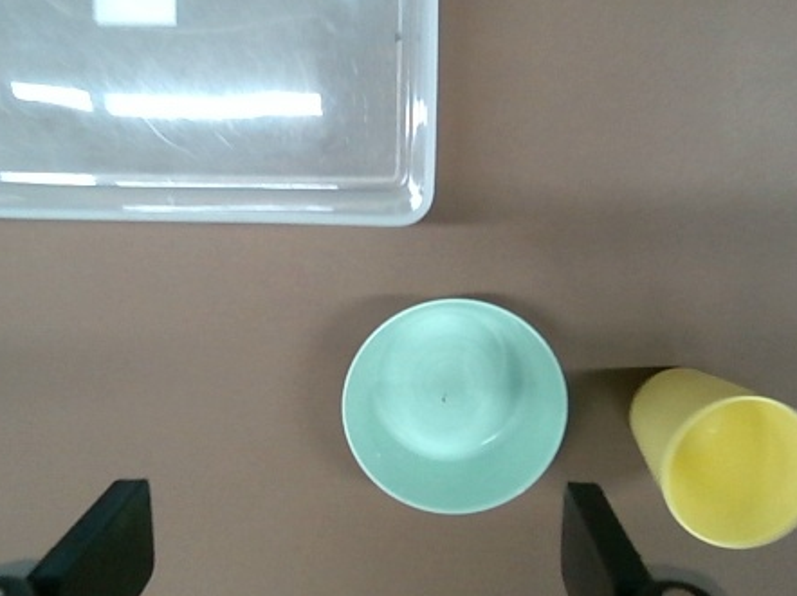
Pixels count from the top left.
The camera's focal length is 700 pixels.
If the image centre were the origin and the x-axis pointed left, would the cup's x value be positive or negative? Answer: negative
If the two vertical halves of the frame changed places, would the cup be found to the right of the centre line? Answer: no
